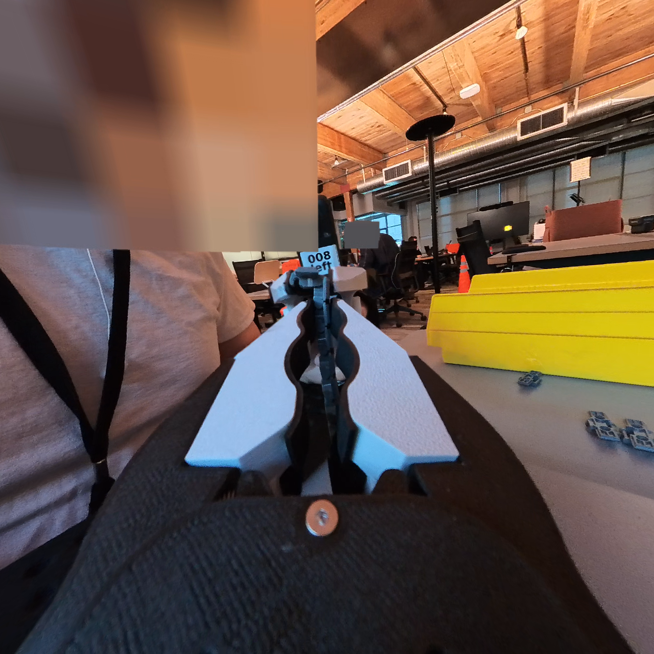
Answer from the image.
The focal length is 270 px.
**Depth to point column 487, row 447, please. Measure in cm. Number only.**
6.6

**Find the depth of point column 277, row 330. Measure in cm. Number only.**
10.9

**farther from camera: point column 374, row 78 than point column 94, row 364?**
yes

